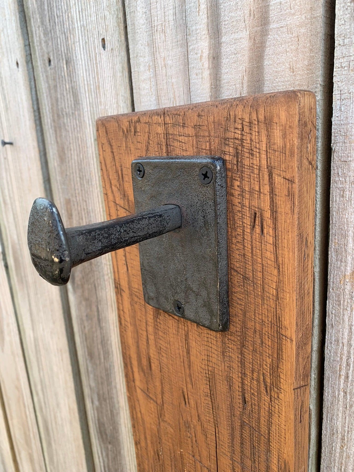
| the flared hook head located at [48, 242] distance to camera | 0.258 m. |
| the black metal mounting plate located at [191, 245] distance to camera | 0.302 m. |
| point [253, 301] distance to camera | 0.285 m. |
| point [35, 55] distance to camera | 0.400 m. |
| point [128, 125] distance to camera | 0.327 m. |
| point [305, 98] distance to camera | 0.253 m. |
